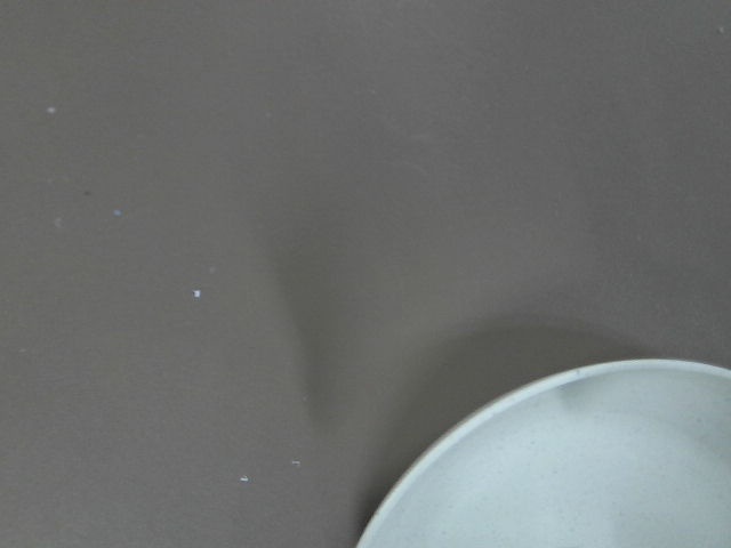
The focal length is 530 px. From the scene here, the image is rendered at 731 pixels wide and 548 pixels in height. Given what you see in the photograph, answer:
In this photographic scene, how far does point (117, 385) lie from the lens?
0.17 m

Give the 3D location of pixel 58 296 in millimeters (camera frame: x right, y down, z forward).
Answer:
(-96, 6, 167)

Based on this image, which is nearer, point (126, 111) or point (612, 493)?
point (126, 111)

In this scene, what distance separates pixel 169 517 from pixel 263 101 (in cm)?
14.1

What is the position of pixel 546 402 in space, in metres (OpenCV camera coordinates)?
(0.061, 0.042, 0.179)

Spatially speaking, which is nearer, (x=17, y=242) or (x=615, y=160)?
(x=17, y=242)

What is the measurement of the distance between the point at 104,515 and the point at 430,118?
170 millimetres

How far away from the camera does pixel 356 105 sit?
174mm

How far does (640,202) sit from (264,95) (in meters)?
0.14

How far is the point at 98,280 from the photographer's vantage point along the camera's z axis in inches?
6.61

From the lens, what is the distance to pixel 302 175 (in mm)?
173

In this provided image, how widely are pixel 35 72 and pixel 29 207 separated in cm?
4.1

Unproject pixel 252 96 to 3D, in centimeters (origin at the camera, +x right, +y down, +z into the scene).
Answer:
(-3.6, -5.7, 16.9)

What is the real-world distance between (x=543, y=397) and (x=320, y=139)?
11.3cm

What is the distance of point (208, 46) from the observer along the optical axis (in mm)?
166

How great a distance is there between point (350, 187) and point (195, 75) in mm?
59

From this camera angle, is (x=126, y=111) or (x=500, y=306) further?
(x=500, y=306)

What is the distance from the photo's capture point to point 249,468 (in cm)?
18.0

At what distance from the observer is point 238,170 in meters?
0.17

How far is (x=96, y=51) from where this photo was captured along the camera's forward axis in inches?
6.36

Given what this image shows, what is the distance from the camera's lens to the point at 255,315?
17.6 cm
